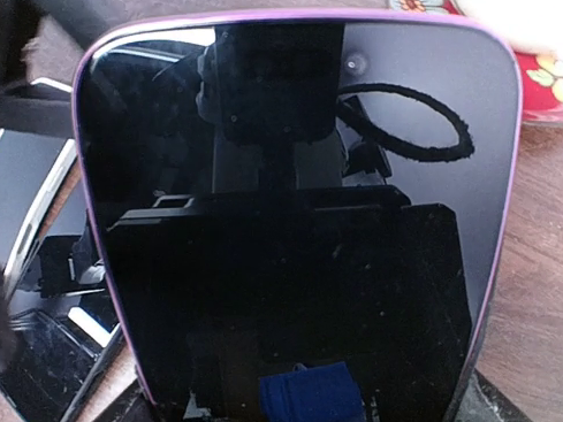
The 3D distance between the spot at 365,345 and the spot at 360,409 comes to 1.8 cm.
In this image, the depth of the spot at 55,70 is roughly 24.7 cm.
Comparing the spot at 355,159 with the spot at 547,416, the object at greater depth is the spot at 547,416.
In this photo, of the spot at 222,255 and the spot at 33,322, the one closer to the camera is the spot at 222,255.
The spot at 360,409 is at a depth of 8.0 cm.
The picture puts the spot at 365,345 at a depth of 7.6 cm.
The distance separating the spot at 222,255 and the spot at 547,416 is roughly 18.9 cm.
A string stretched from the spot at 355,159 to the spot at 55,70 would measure 27.6 cm.
